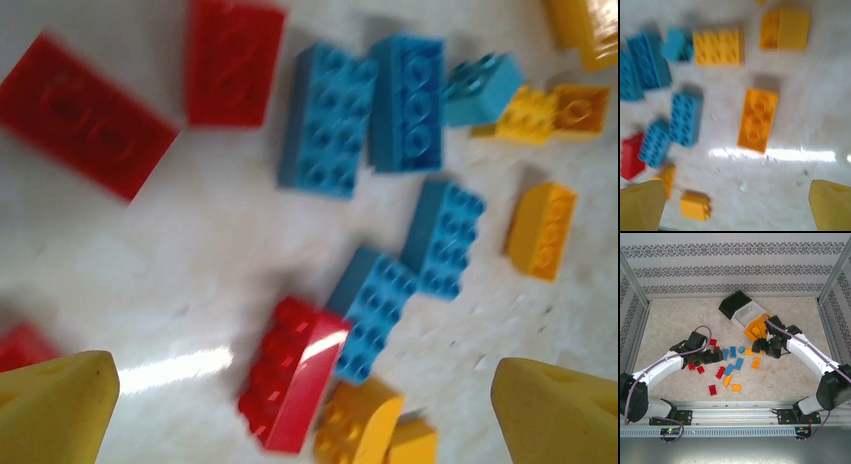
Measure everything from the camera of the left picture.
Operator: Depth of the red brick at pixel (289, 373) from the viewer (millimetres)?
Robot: Close to 163 mm.
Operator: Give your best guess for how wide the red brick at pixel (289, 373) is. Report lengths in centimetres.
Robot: 3.6 cm, roughly.
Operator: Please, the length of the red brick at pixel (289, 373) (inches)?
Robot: close to 2.5 in
